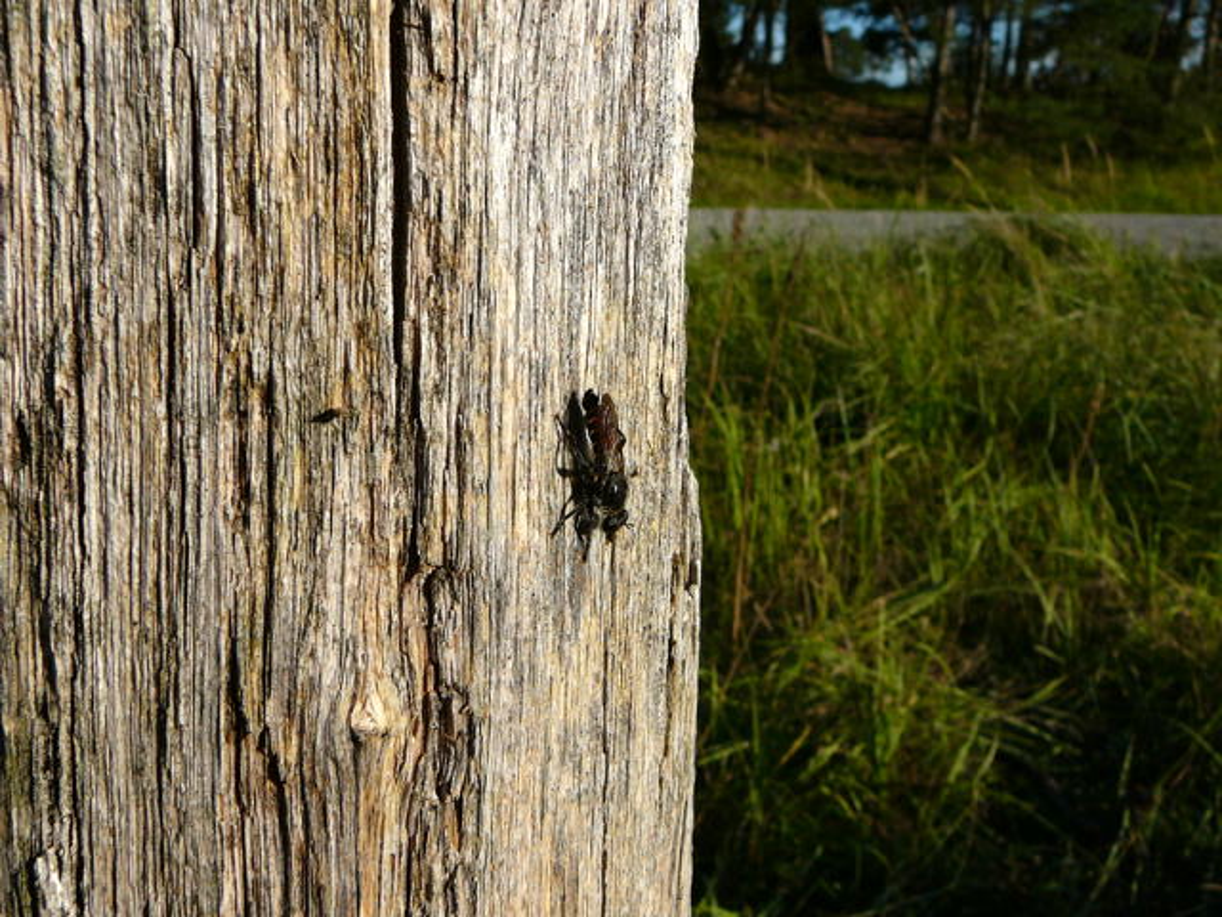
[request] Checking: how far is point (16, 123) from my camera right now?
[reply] 21.6 cm
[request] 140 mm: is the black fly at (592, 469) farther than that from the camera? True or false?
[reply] true
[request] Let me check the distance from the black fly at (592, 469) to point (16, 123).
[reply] 8.2 cm
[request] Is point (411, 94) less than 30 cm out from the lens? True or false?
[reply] true
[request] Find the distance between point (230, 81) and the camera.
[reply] 22.0 cm
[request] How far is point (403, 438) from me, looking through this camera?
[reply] 23.4 cm
